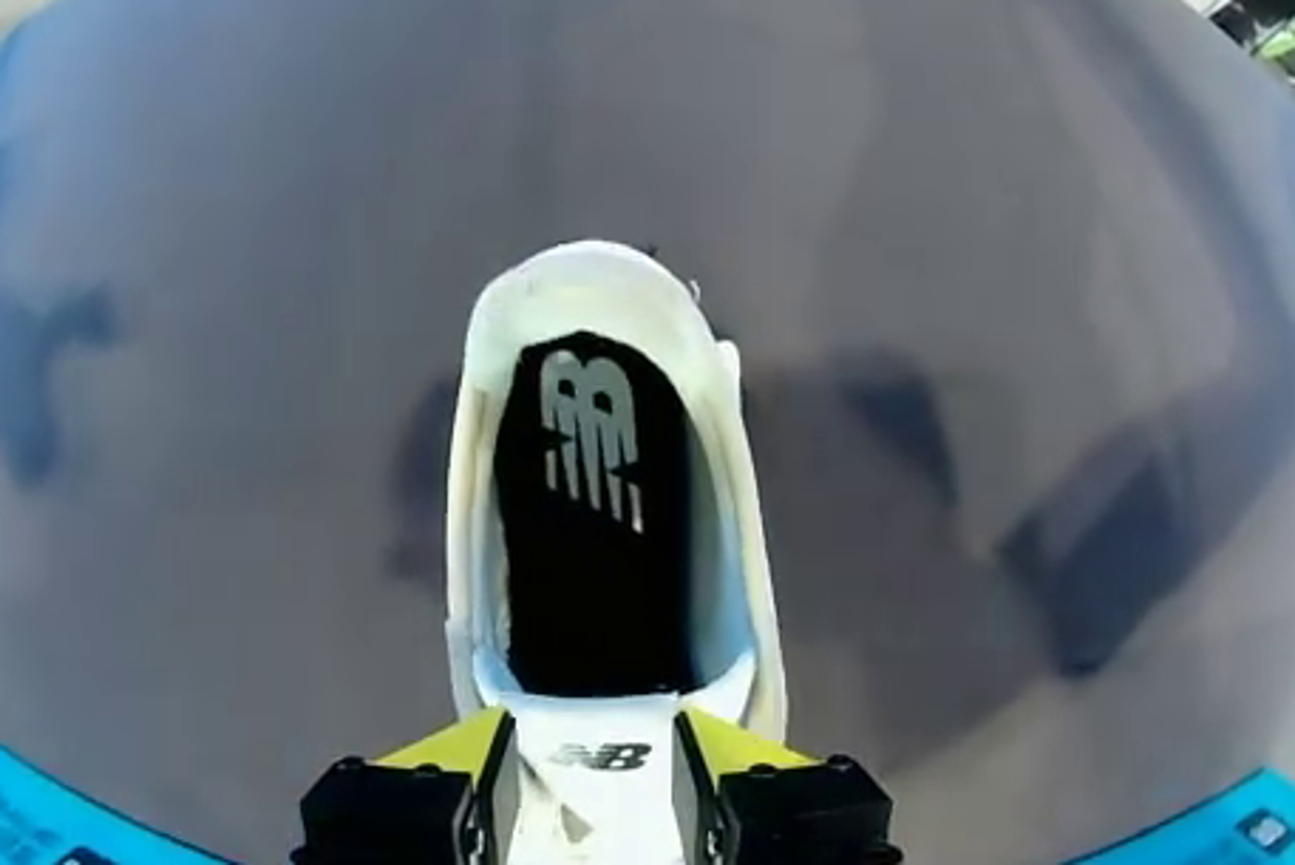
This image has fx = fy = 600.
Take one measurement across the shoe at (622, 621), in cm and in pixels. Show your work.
Real span ~ 7.7 cm
Edge pixels: (450, 644), (773, 601)
Span in the image = sqrt((773 - 450)**2 + (644 - 601)**2) = 326 px
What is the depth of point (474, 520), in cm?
14.2
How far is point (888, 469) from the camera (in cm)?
21.7
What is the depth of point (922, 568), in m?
0.219
